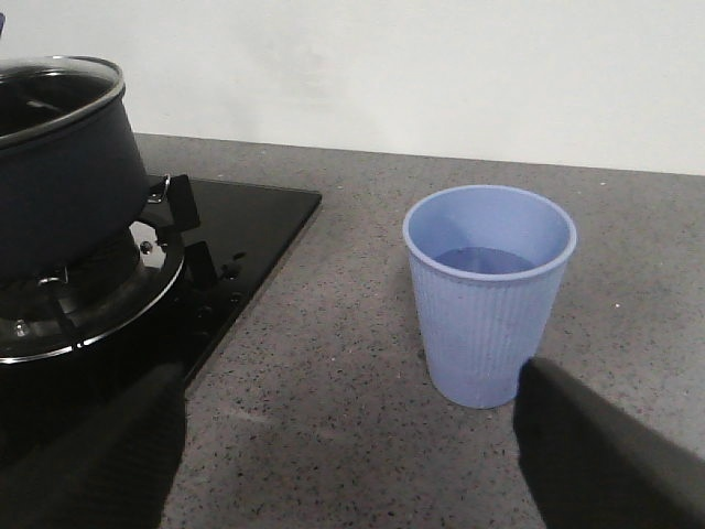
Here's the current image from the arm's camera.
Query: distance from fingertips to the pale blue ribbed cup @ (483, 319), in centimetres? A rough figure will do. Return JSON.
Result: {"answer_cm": 15}
